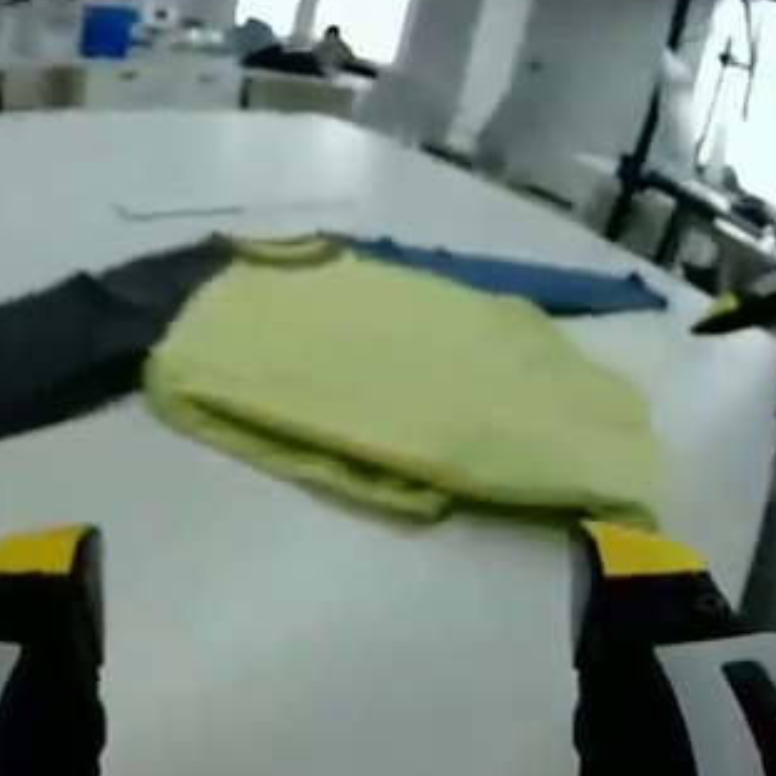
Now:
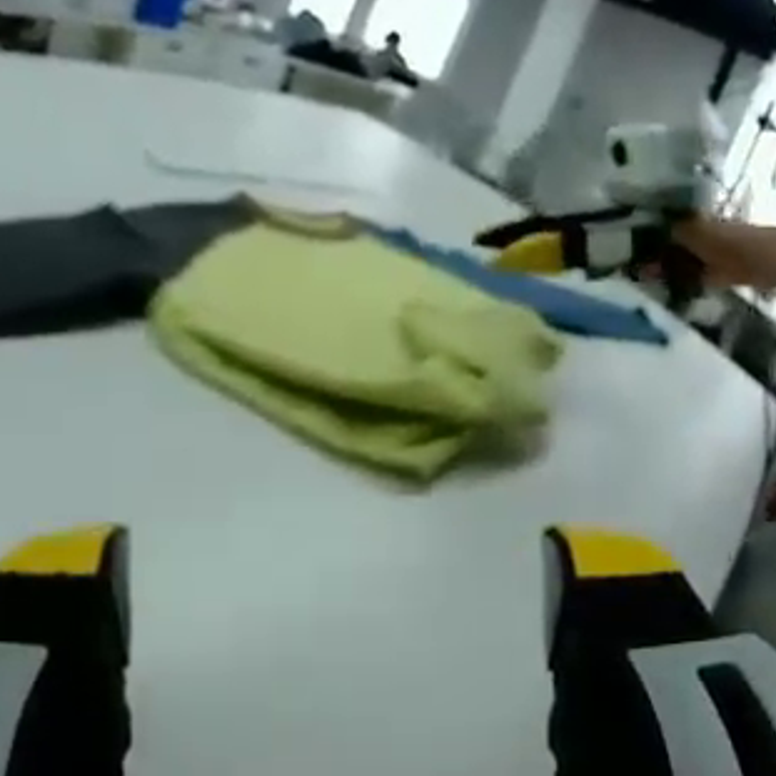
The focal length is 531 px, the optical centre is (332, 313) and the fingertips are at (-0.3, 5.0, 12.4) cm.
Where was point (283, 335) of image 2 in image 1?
[281, 383]
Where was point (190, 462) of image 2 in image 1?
[209, 535]
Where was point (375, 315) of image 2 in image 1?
[369, 341]
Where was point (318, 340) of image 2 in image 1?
[316, 382]
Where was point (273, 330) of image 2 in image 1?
[270, 380]
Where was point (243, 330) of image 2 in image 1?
[240, 386]
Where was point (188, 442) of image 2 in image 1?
[204, 515]
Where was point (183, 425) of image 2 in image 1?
[196, 497]
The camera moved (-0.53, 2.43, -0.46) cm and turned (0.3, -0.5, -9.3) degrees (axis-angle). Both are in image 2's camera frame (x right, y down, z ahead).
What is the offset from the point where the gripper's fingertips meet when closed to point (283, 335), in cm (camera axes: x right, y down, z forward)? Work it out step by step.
Same point in image 1: (281, 383)
Lens distortion: small
Without the rotation = (281, 383) rotated by (-0.3, 0.5, 9.3) degrees = (275, 377)
Disparity in y = 377 - 335 = 42 px
Pixels from centre = 377 - 313 = 64 px
Depth = (focal length × move down - pixels from centre × move ahead) / disparity = (531 × 2.43 - 64 × (-0.46)) / 42 = (1290.33 - (-29.44)) / 42 = 1319.77 / 42 = 31.4 cm
Right of the camera = (x - centre x) × depth / focal length = (283 - 332) × 31.4 / 531 = -2.9 cm
Down from the camera = (y - centre y) × depth / focal length = (335 - 313) × 31.4 / 531 = 1.3 cm
From the fingertips = (right, down, depth) - fingertips = (-2.9, 1.3, 31.4) - (-0.3, 5.0, 12.4) = (-2.6, -3.7, 19.0) cm
If I closed now, would that point be between the fingertips? no
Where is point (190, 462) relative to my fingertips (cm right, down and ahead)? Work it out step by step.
Same point in image 1: (209, 535)
Lens distortion: too large to triangulate
Depth by eye ≈ 21.6 cm
Right of the camera ≈ -6.1 cm
Down from the camera ≈ 6.4 cm
From the fingertips = (right, down, depth) - fingertips = (-6.1, 6.4, 21.6) - (-0.3, 5.0, 12.4) = (-5.8, 1.4, 9.2) cm
If I closed now, would that point be between the fingertips? no
